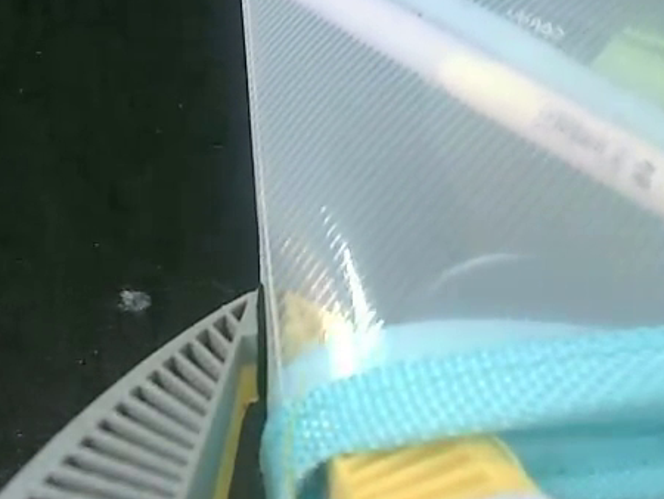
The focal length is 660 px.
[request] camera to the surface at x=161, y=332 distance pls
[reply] 26.0 centimetres
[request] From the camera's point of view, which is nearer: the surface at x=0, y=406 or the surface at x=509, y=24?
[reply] the surface at x=509, y=24
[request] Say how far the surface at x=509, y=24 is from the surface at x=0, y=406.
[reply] 23.6 centimetres
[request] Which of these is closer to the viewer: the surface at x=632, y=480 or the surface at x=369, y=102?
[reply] the surface at x=632, y=480
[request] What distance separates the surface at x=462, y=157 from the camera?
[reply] 16.8 centimetres
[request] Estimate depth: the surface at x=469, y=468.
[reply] 8.6 centimetres
